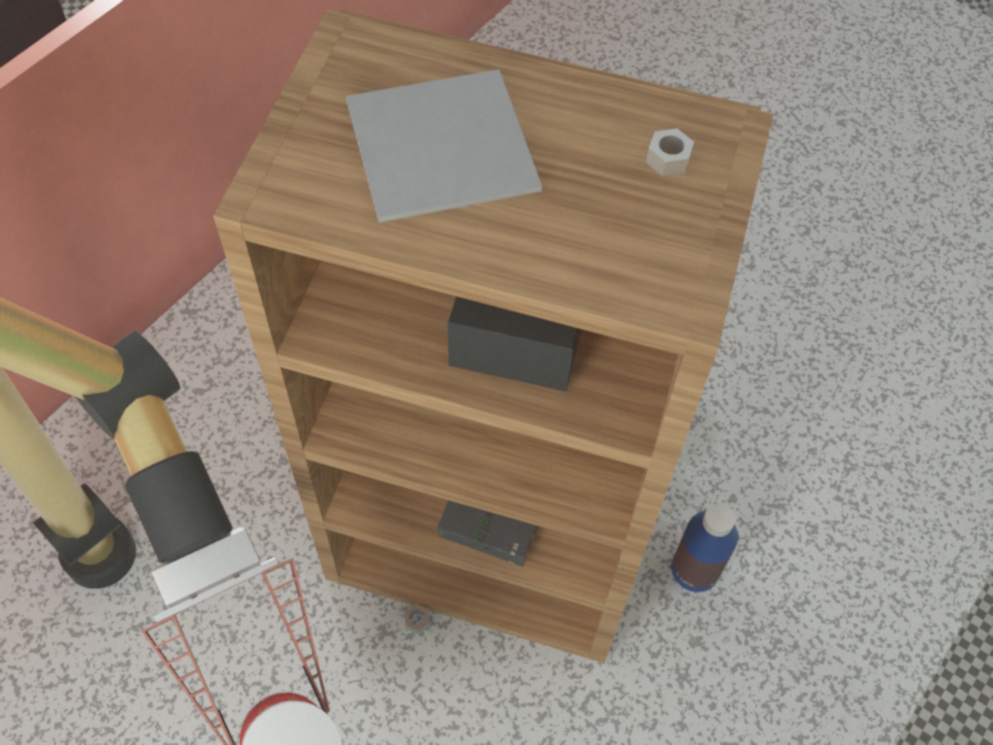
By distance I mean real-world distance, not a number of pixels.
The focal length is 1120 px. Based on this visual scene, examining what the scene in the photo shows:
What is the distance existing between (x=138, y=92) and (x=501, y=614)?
671 mm

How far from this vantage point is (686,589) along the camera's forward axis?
123.1cm

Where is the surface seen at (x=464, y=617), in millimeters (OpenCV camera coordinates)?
(-35, 261, 1198)

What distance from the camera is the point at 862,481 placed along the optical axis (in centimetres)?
130.4

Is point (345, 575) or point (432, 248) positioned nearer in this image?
point (432, 248)

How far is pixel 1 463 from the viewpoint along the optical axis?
0.952 m

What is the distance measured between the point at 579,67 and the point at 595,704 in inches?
27.01

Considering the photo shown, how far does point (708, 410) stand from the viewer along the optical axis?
134.8 centimetres

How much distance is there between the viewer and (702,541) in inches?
44.87

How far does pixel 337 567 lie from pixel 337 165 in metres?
0.594

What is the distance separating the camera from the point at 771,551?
1.257m

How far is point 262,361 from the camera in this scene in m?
0.832

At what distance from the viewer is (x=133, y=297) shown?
1.367 m

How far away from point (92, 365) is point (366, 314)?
0.667 ft

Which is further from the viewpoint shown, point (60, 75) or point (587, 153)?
point (60, 75)

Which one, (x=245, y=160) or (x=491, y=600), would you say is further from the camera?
(x=491, y=600)

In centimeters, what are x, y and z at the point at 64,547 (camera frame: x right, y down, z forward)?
(-43.3, 17.5, 112.5)
